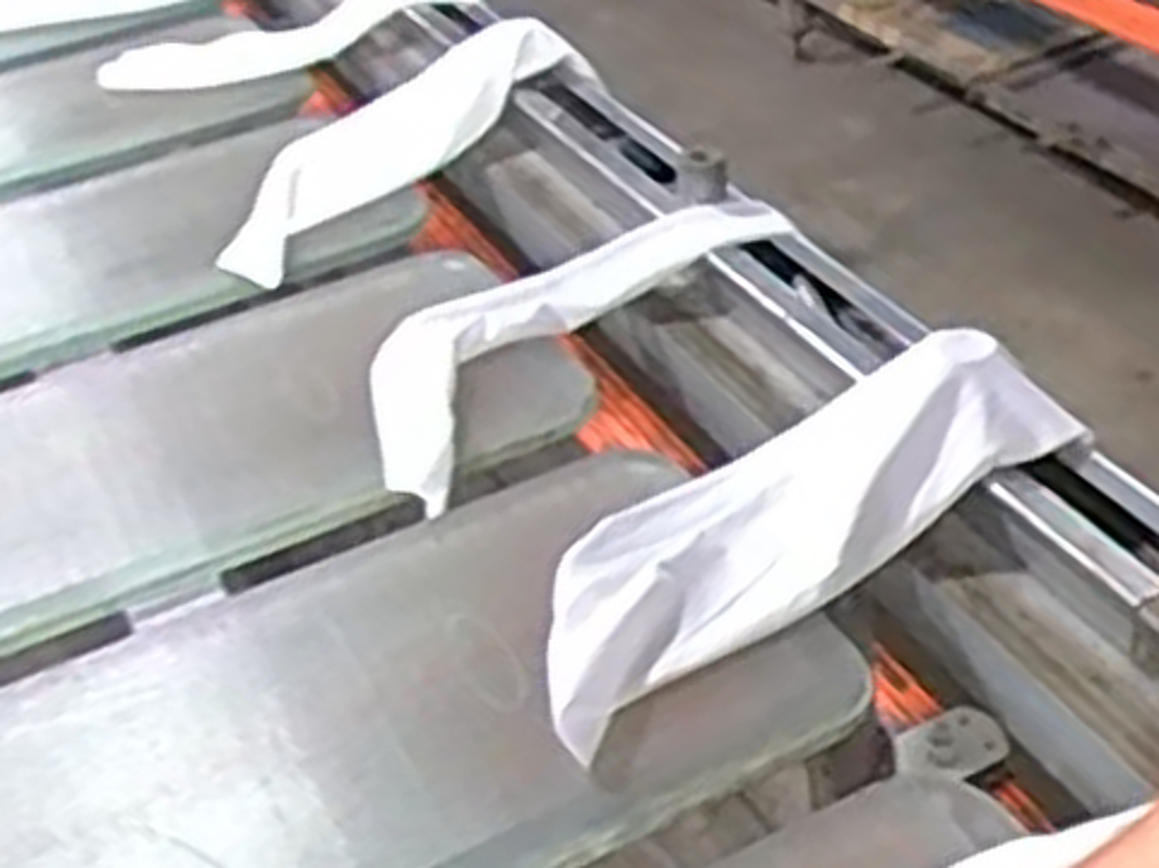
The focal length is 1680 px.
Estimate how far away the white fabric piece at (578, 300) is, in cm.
79.0
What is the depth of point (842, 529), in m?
0.62
